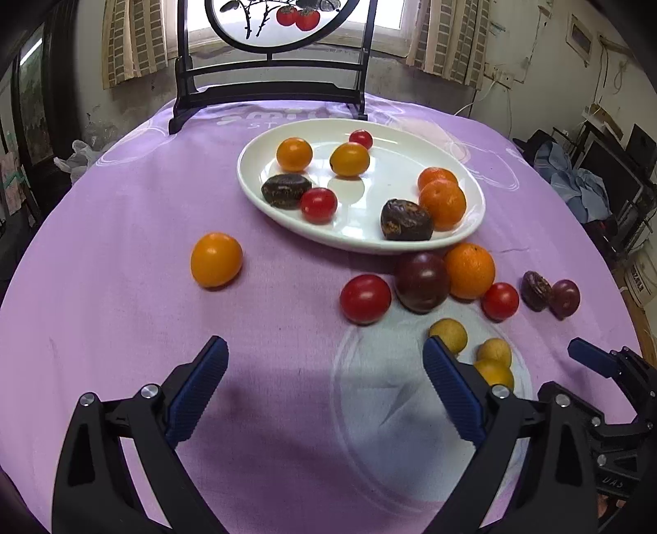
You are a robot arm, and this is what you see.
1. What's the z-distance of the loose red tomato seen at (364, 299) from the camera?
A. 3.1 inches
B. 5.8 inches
B
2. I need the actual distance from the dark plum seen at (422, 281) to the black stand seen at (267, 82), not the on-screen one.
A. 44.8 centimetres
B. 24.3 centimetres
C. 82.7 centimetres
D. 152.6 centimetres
A
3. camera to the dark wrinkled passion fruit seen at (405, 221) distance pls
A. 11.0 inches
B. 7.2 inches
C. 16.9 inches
B
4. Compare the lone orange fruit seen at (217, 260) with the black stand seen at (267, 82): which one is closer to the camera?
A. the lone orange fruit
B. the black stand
A
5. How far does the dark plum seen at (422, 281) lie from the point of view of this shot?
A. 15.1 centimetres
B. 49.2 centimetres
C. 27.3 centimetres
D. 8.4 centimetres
A
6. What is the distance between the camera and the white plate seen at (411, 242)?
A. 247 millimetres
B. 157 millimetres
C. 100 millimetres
B
